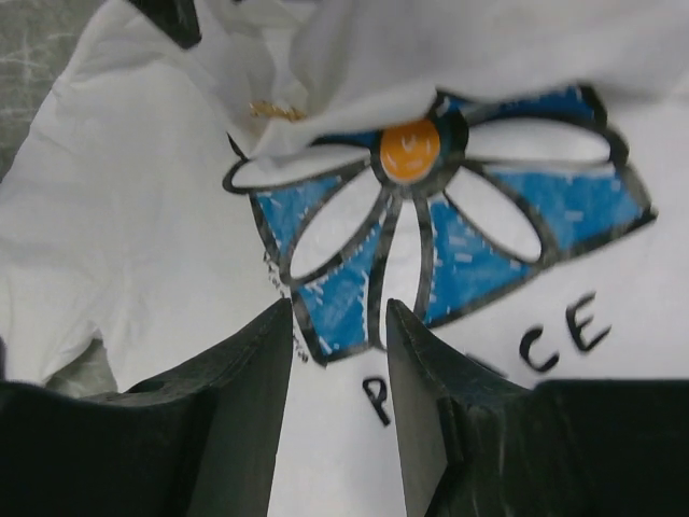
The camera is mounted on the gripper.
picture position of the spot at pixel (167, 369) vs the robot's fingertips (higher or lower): lower
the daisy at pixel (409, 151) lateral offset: right: 3.8 cm
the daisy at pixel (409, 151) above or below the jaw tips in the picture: above
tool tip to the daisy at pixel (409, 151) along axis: 13.0 cm
